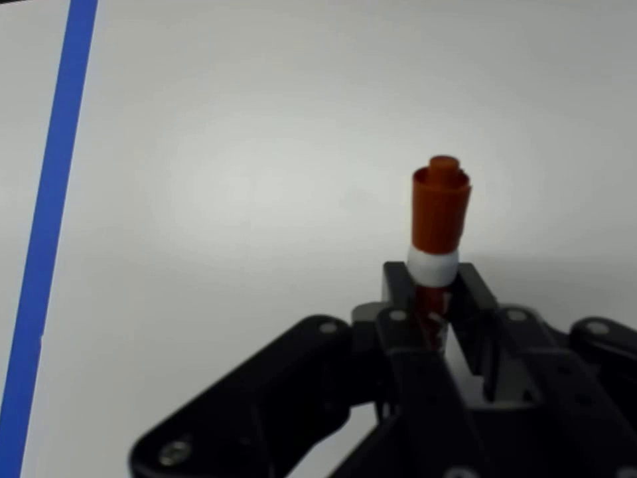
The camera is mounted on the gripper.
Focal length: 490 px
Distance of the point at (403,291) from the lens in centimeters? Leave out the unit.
14.2
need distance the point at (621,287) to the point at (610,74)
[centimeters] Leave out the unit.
9.2
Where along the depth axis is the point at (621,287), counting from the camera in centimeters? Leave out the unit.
19.3
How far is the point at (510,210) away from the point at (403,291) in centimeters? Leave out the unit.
9.7
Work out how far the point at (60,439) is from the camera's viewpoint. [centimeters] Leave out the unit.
28.6
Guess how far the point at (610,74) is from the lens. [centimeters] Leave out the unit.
20.6
